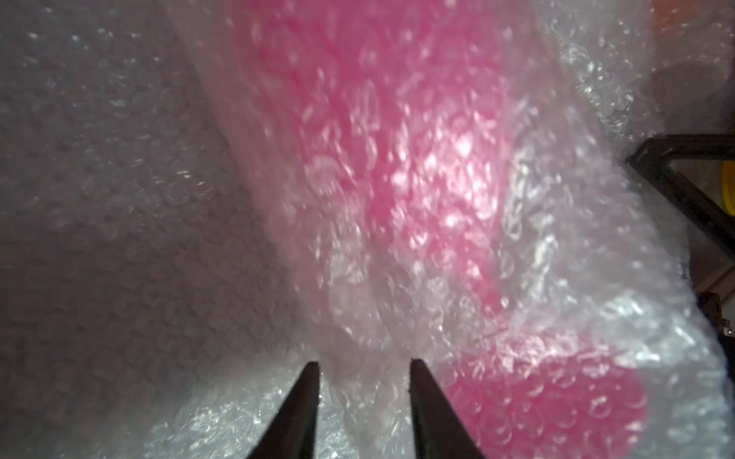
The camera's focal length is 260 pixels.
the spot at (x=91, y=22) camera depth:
10.5 cm
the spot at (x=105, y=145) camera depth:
10.8 cm
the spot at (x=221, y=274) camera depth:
12.7 cm
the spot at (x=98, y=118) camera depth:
10.7 cm
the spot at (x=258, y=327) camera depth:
13.4 cm
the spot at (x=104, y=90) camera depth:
10.7 cm
